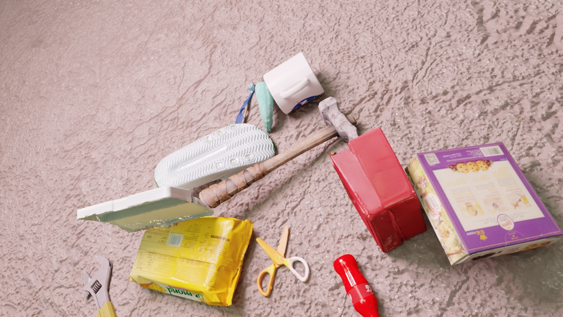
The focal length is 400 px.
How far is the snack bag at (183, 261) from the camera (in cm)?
75.1
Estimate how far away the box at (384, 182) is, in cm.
59.6
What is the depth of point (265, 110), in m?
0.819
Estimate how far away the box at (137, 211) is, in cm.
70.2
